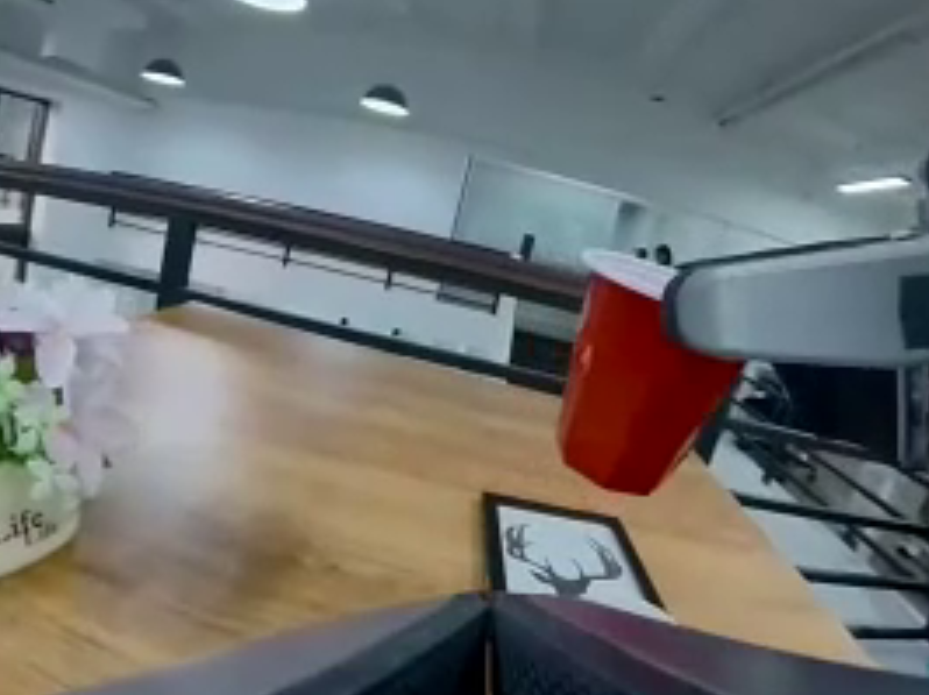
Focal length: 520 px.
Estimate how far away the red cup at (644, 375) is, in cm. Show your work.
Physical span ≈ 5.2 cm
Endpoints: (574, 365), (730, 389)
Span in pixels = √((730 - 574)² + (389 - 365)²) = 158 px
Distance = focal length × physical span / span in pixels = 520 × 5.2 / 158 = 17.1 cm
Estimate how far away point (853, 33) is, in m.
3.32
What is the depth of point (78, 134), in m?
5.28
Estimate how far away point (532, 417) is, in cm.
86.0
